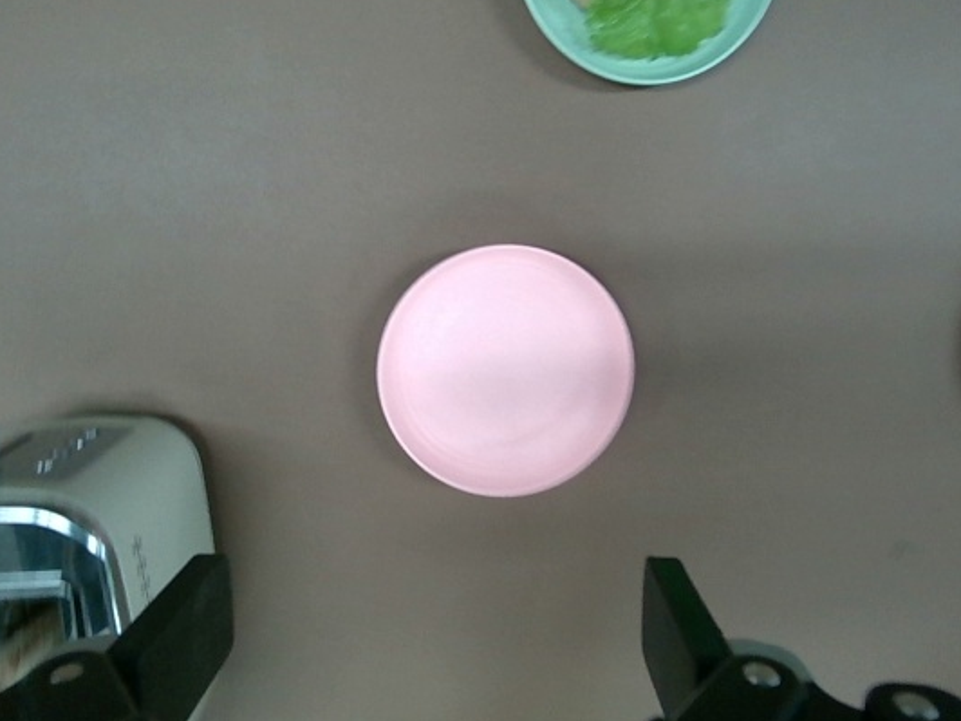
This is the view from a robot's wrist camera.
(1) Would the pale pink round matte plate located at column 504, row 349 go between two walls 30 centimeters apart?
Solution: Yes
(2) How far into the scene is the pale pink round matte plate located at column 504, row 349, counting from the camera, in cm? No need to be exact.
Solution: Its depth is about 56 centimeters.
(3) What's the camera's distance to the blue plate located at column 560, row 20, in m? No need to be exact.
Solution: 0.51 meters or so.
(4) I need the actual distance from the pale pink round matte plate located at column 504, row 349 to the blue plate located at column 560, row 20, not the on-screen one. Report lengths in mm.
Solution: roughly 250 millimeters
